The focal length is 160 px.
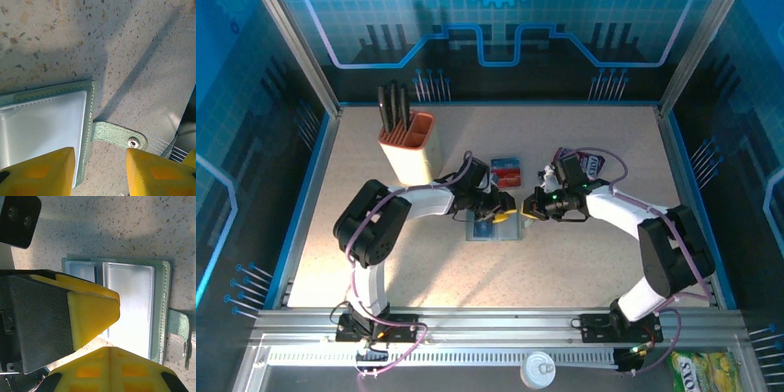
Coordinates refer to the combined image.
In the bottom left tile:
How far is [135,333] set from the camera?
0.525 feet

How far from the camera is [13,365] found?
110mm

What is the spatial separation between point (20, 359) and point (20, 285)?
5.3 centimetres

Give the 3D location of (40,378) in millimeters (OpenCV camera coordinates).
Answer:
(-161, 238, 454)

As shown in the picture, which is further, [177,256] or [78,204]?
[78,204]

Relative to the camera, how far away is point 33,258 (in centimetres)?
32.8

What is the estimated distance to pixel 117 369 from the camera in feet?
0.210

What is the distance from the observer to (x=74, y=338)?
0.092 m

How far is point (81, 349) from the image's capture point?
0.266m

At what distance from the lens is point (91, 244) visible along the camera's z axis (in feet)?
0.631

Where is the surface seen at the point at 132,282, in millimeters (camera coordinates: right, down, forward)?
(33, -11, 150)

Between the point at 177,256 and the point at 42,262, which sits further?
the point at 42,262

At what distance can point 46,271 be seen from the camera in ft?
0.488

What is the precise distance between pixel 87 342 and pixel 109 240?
0.114 m

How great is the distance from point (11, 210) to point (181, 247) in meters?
0.125

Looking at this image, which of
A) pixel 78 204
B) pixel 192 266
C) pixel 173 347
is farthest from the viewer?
pixel 78 204

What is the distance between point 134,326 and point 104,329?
65 millimetres
